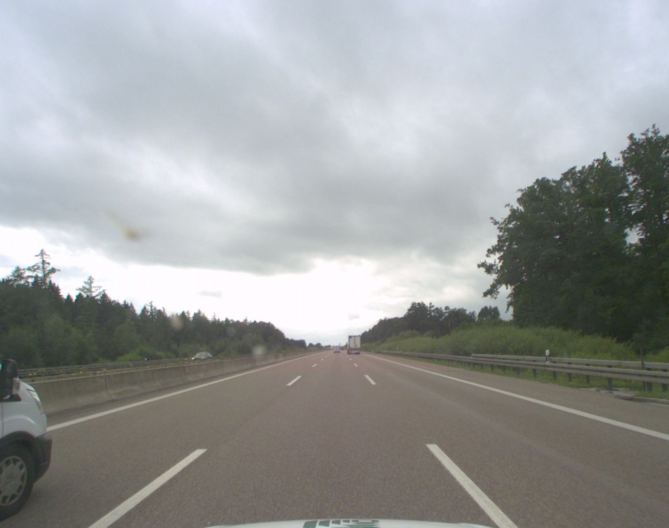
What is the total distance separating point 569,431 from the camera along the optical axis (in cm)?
764

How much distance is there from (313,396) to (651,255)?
55.6 m

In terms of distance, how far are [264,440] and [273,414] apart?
119 inches

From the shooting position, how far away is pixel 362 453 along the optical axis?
6.32m

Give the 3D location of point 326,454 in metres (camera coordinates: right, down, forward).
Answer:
(-0.13, 2.67, 6.25)

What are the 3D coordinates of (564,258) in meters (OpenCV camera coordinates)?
(28.60, -0.48, 58.91)

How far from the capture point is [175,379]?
18741 mm

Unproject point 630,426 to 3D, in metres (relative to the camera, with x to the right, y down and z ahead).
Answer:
(5.50, 2.99, 8.28)

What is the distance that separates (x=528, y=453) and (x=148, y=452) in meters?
5.59

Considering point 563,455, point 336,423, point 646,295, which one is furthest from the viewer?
point 646,295

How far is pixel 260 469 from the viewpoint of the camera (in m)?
5.55

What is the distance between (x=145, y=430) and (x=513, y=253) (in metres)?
50.8

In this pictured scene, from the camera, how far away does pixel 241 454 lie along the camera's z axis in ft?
20.9

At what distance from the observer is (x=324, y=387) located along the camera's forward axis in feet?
55.6

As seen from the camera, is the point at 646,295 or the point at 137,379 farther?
the point at 646,295

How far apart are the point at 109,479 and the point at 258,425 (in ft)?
12.8

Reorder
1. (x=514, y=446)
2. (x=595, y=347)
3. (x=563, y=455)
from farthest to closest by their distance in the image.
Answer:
1. (x=595, y=347)
2. (x=514, y=446)
3. (x=563, y=455)

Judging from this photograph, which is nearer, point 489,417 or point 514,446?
point 514,446

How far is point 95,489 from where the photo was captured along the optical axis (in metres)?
4.75

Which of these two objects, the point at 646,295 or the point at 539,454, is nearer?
the point at 539,454

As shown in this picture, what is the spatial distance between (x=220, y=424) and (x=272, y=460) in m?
3.28

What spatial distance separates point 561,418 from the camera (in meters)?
9.15

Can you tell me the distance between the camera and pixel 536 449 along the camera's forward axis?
6387mm
